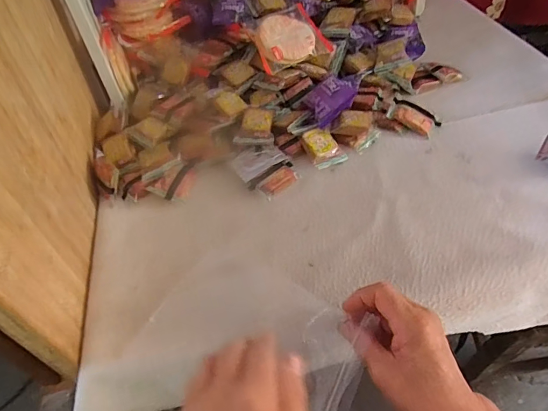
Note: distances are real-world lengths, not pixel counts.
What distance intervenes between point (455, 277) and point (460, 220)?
0.075 meters

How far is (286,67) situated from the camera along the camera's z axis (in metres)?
0.573

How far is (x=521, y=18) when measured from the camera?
0.923m

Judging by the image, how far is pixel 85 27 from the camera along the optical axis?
518 mm

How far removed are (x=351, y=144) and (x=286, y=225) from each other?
150 mm

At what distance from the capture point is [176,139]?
54.3 centimetres

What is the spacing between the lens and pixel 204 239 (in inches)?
18.34

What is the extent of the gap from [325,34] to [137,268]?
0.405 m

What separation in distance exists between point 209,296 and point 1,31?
0.303 metres

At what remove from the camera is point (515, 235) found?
1.416 feet

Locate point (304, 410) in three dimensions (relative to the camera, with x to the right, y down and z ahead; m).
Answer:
(0.021, 0.142, 0.287)

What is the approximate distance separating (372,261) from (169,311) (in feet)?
0.699

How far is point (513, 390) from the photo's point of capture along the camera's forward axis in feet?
2.638

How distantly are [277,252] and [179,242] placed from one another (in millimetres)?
111

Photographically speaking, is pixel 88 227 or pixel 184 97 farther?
pixel 184 97

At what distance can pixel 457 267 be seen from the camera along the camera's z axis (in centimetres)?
41.4

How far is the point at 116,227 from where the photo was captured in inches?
19.13

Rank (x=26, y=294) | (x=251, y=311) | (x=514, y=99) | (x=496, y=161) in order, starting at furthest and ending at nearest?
(x=514, y=99), (x=496, y=161), (x=251, y=311), (x=26, y=294)

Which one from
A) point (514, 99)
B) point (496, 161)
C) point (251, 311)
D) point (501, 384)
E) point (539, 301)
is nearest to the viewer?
point (251, 311)

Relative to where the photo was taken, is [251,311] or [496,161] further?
[496,161]

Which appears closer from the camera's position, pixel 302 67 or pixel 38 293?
pixel 38 293

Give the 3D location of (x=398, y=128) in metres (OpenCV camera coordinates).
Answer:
(0.166, -0.103, 0.550)

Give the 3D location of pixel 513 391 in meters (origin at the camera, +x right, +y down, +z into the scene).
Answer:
(0.471, 0.365, 0.803)
